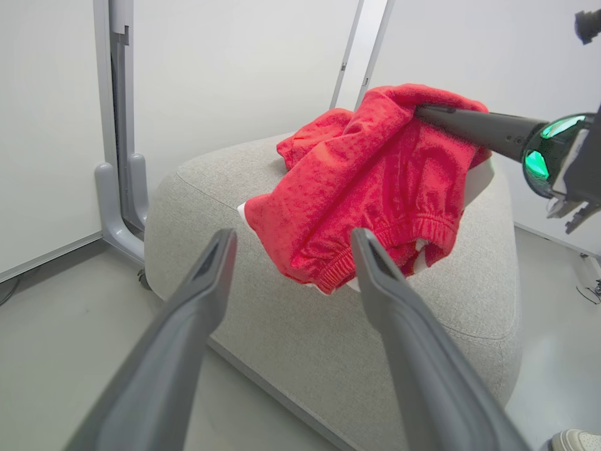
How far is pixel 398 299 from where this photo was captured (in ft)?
0.219

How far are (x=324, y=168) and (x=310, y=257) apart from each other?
0.065m

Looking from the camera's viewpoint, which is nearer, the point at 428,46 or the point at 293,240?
the point at 293,240

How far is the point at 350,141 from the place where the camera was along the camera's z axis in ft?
0.686

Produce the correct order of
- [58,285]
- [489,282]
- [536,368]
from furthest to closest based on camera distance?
[536,368], [58,285], [489,282]

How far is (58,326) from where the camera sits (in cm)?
57.1

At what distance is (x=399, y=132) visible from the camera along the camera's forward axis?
220 millimetres

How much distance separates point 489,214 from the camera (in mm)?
524

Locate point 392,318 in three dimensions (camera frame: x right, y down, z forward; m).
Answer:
(0.020, 0.020, 0.065)

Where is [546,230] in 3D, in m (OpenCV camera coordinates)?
(1.036, 0.023, 1.257)

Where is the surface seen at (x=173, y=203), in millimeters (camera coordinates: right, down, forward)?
(-187, -32, 451)

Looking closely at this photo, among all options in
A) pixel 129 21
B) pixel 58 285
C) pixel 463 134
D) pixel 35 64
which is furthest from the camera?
pixel 58 285

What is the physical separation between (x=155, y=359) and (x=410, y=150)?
206mm

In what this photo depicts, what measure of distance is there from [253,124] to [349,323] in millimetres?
835

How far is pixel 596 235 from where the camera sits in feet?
3.873

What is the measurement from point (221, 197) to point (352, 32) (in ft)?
3.928

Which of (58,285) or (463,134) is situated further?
(58,285)

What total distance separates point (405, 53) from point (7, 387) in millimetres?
1507

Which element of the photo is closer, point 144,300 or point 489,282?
point 489,282

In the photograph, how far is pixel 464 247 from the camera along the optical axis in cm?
40.4

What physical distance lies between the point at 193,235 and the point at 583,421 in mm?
902

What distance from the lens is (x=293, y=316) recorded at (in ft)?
1.225

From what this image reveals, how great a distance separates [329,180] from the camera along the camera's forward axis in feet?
0.690
